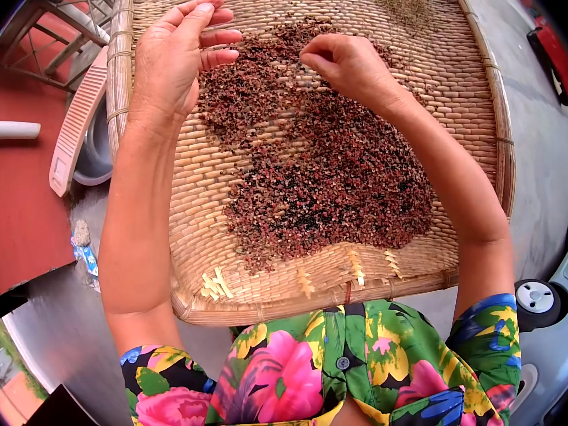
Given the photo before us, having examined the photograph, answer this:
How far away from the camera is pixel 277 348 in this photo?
205 mm

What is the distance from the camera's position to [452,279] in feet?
0.795

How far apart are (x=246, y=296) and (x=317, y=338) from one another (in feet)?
0.494

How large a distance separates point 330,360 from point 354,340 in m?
0.035

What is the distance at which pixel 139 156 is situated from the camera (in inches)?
5.06

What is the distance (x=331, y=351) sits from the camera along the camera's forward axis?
0.195 m

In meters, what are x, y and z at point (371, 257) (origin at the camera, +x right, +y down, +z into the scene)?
(0.138, 0.069, 0.319)

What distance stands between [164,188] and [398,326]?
0.919ft

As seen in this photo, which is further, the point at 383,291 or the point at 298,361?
the point at 383,291

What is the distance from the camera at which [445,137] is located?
0.167 meters

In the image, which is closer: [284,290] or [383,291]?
[383,291]

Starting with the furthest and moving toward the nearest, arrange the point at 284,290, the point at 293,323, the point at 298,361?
the point at 284,290 → the point at 293,323 → the point at 298,361

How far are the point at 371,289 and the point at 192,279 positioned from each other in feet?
0.827

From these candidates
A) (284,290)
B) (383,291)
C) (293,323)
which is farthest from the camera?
(284,290)

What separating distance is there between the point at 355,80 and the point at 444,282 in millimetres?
290

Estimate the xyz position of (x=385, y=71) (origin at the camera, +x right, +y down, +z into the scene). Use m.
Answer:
(0.104, -0.144, 0.171)

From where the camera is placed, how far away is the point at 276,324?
0.242m

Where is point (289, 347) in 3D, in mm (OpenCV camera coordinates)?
(7, 146, 207)

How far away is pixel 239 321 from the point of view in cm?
25.4

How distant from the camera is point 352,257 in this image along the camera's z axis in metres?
0.314

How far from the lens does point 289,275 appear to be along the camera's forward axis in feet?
1.112

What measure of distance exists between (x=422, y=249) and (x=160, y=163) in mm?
407
